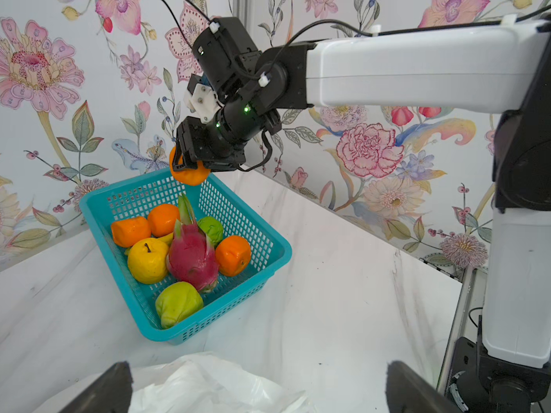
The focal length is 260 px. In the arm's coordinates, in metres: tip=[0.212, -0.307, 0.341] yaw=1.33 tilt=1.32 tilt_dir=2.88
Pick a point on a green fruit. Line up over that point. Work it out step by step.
Green fruit: at (178, 302)
Spot straight below the gripper: below the image
Error right in the image ≈ -0.100 m
Error up in the image ≈ 0.203 m
Image right, in the arm's axes = (cos(yaw), sin(yaw)) = (cos(1.33), sin(1.33)) = (0.238, 0.971)
Image up, in the arm's axes = (-sin(yaw), cos(yaw)) = (-0.971, 0.238)
Move = error right · image right + error up · image up = -0.100 · (0.238, 0.971) + 0.203 · (-0.971, 0.238) = (-0.221, -0.049) m
New position = tip + move = (0.212, -0.307) + (-0.221, -0.049) = (-0.009, -0.356) m
Length of the move = √((-0.221)² + (-0.049)²) = 0.226 m
Already lined up (within 0.02 m)? 0.226 ≥ 0.02, so no
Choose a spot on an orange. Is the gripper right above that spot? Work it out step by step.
Orange: at (233, 250)
Spot straight below the gripper: below the image
Error right in the image ≈ -0.021 m
Error up in the image ≈ 0.314 m
Image right, in the arm's axes = (cos(yaw), sin(yaw)) = (cos(1.33), sin(1.33)) = (0.238, 0.971)
Image up, in the arm's axes = (-sin(yaw), cos(yaw)) = (-0.971, 0.238)
Move = error right · image right + error up · image up = -0.021 · (0.238, 0.971) + 0.314 · (-0.971, 0.238) = (-0.310, 0.054) m
New position = tip + move = (0.212, -0.307) + (-0.310, 0.054) = (-0.098, -0.253) m
Length of the move = √((-0.310)² + 0.054²) = 0.315 m
Lined up (within 0.02 m)? 0.315 ≥ 0.02, so no
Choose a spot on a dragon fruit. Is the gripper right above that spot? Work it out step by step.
Dragon fruit: at (191, 258)
Spot straight below the gripper: below the image
Error right in the image ≈ -0.090 m
Error up in the image ≈ 0.271 m
Image right, in the arm's axes = (cos(yaw), sin(yaw)) = (cos(1.33), sin(1.33)) = (0.238, 0.971)
Image up, in the arm's axes = (-sin(yaw), cos(yaw)) = (-0.971, 0.238)
Move = error right · image right + error up · image up = -0.090 · (0.238, 0.971) + 0.271 · (-0.971, 0.238) = (-0.285, -0.023) m
New position = tip + move = (0.212, -0.307) + (-0.285, -0.023) = (-0.073, -0.330) m
Length of the move = √((-0.285)² + (-0.023)²) = 0.286 m
Lined up (within 0.02 m)? 0.286 ≥ 0.02, so no
